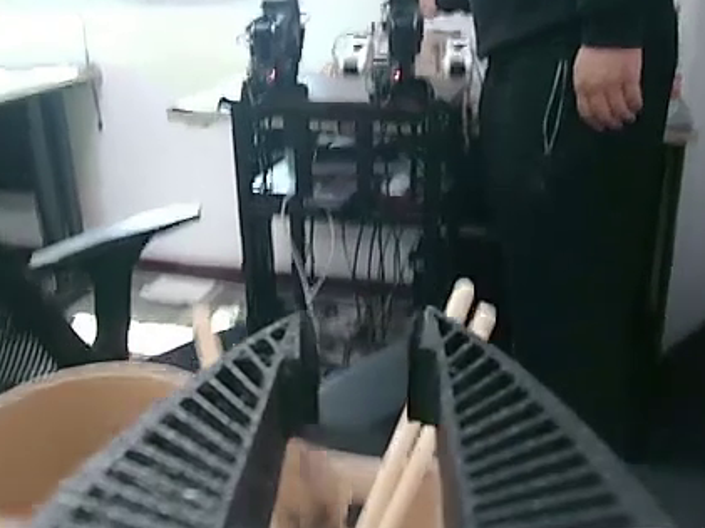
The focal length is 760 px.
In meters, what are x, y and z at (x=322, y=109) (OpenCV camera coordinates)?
(-0.045, -0.227, 1.105)

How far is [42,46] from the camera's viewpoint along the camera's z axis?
2.126m

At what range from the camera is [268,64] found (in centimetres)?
108.9

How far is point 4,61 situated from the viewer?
2.180 meters

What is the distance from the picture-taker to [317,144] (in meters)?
1.148

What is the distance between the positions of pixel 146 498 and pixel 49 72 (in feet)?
7.058

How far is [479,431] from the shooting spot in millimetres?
100

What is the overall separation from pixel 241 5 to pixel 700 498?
5.722 ft

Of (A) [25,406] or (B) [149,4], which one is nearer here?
(A) [25,406]

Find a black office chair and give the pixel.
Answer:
[14,294]

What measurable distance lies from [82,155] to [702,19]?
167.4cm

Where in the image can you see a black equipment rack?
[349,166]

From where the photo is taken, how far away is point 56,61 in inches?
83.85

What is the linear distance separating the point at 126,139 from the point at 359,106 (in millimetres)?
1256

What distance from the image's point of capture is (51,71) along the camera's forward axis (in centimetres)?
204.2

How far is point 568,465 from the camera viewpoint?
9.3 cm

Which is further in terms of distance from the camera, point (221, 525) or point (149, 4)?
point (149, 4)

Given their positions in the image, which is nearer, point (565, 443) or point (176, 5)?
point (565, 443)

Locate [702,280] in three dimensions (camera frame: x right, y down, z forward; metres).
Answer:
(0.723, 0.034, 1.568)
